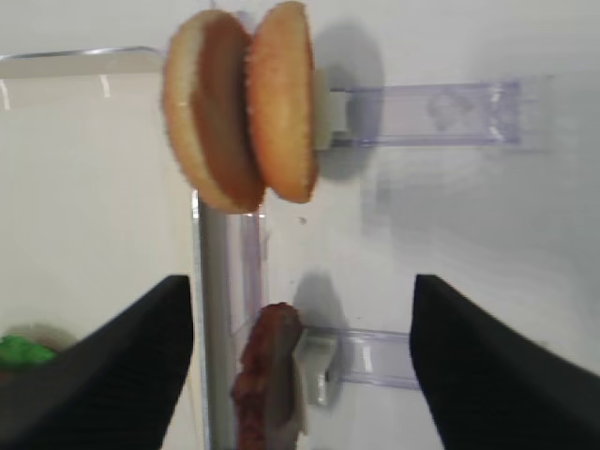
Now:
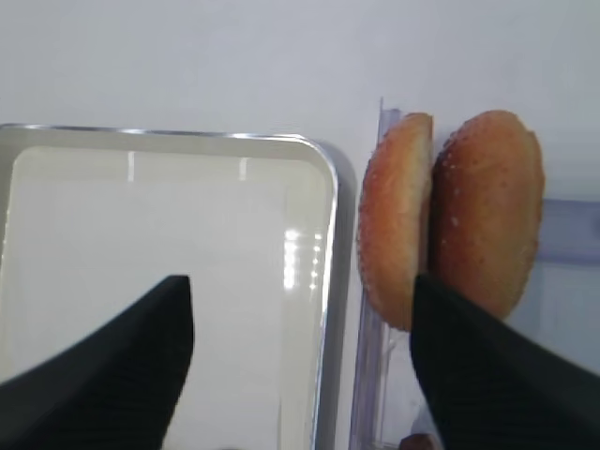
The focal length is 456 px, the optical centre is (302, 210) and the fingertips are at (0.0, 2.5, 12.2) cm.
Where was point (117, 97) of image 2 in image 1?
out of view
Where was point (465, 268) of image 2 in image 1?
[263, 151]
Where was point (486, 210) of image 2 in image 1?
[264, 95]
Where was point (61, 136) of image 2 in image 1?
out of view
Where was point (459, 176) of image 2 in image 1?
[250, 67]
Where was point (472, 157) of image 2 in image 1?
[256, 47]
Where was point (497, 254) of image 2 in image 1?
[279, 135]
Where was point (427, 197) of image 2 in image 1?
[200, 88]
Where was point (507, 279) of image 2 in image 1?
[293, 157]
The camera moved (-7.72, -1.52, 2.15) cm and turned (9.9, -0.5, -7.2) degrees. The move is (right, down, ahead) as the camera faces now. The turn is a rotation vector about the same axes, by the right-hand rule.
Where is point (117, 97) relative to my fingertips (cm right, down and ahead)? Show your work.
Same point in image 1: out of view, so can't triangulate
Depth by eye ≈ 31.7 cm
Right of the camera ≈ -12.7 cm
Down from the camera ≈ -7.8 cm
From the fingertips = (right, down, depth) - fingertips = (-12.7, -7.8, 31.7) - (0.0, 2.5, 12.2) = (-12.7, -10.3, 19.5) cm
Is that point where the fingertips would close? no
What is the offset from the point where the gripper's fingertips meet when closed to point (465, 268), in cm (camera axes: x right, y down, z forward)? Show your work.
Same point in image 1: (263, 151)
Lens distortion: small
Without the rotation = (263, 151) rotated by (-9.9, 0.5, 7.2) degrees = (270, 226)
Disparity in x = 270 - 465 = -195 px
Pixels from centre = 270 - 302 = -32 px
Depth = (focal length × move right - pixels from centre × move ahead) / disparity = (456 × (-7.72) - (-32) × 2.15) / (-195) = (-3520.32 - (-68.8)) / (-195) = -3451.52 / (-195) = 17.7 cm
Right of the camera = (x - centre x) × depth / focal length = (465 - 302) × 17.7 / 456 = 6.3 cm
Down from the camera = (y - centre y) × depth / focal length = (268 - 210) × 17.7 / 456 = 2.3 cm
From the fingertips = (right, down, depth) - fingertips = (6.3, 2.3, 17.7) - (0.0, 2.5, 12.2) = (6.3, -0.2, 5.5) cm
Is that point where the fingertips would close? no
